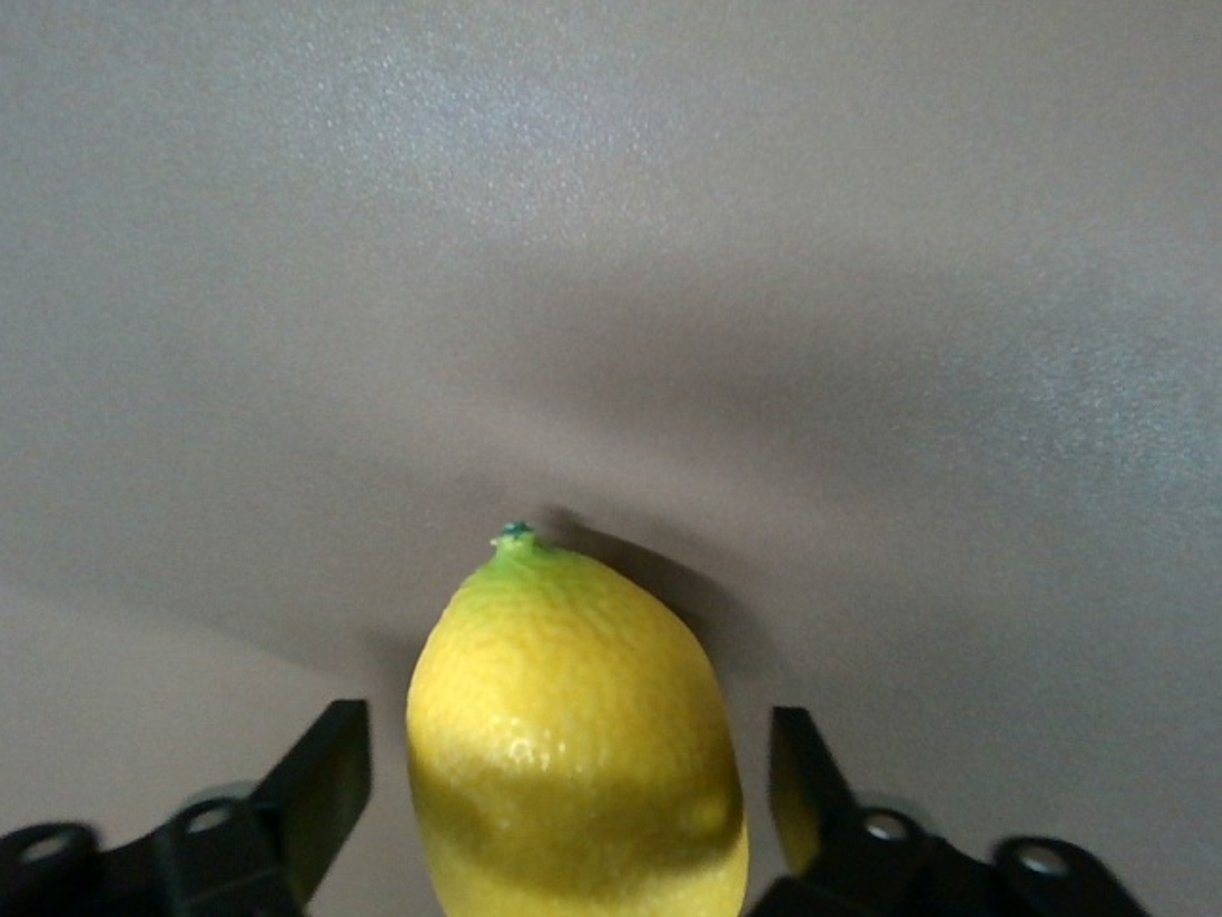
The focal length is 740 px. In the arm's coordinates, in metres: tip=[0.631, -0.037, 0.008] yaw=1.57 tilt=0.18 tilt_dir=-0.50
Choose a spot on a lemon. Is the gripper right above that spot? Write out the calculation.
Lemon: pixel (575, 772)
Going straight down, the gripper lands at: (577, 717)
Offset right in the image ≈ 0.009 m
Offset up in the image ≈ 0.028 m (as if seen from straight overhead; perspective puts the point's pixel below the landing spot)
Image right, in the arm's axes = (cos(yaw), sin(yaw)) = (cos(1.57), sin(1.57)) = (0.001, 1.000)
Image up, in the arm's axes = (-sin(yaw), cos(yaw)) = (-1.000, 0.001)
Move = offset right × image right + offset up × image up = 0.009 × (0.001, 1.000) + 0.028 × (-1.000, 0.001) = (-0.028, 0.009) m
New position = tip + move = (0.631, -0.037) + (-0.028, 0.009) = (0.603, -0.028) m
Length of the move = √((-0.028)² + 0.009²) = 0.029 m
Lined up (within 0.02 m)? 0.029 ≥ 0.02, so no
